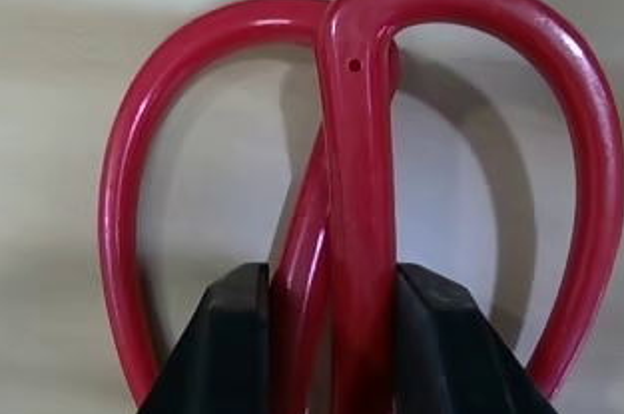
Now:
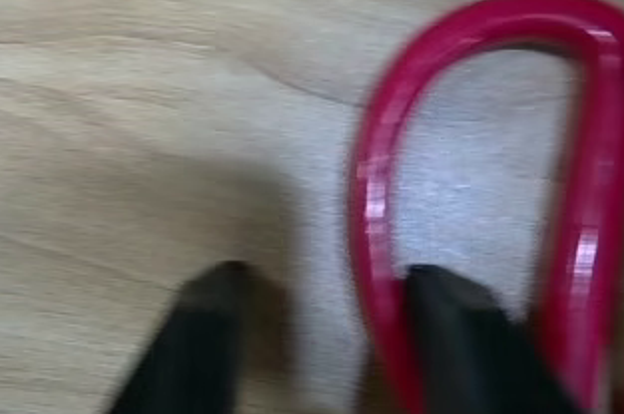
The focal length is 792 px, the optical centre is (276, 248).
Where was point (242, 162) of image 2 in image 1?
out of view
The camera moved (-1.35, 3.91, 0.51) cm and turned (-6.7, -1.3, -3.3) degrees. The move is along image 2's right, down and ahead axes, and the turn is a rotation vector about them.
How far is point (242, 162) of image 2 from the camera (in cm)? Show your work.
Same point in image 1: out of view, so can't triangulate
Depth by eye ≈ 12.1 cm
